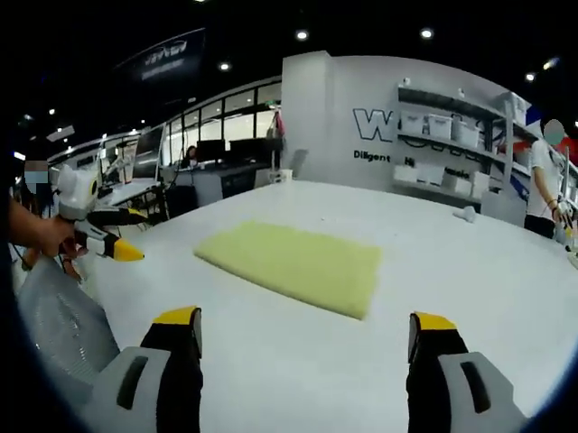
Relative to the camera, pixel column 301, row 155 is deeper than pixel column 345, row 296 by 6.4 ft.
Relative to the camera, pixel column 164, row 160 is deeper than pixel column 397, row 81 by 9.3 ft.
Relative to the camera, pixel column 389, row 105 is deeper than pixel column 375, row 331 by 6.1 ft.
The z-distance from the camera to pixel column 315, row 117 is 7.7 ft.
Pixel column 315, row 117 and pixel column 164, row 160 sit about 16.8 ft from each other.
